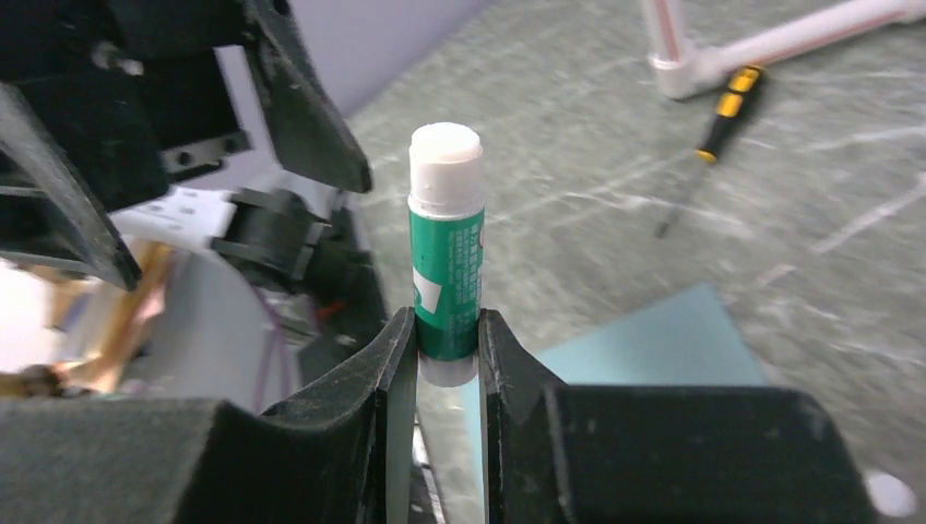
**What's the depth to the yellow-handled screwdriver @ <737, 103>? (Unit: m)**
The camera is 0.374 metres from the yellow-handled screwdriver @ <737, 103>.

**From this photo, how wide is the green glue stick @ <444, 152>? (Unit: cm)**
About 1.8 centimetres, judging by the image.

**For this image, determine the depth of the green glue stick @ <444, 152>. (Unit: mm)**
Its depth is about 106 millimetres.

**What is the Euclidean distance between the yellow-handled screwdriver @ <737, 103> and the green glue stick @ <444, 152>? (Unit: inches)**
Looks like 14.1 inches.

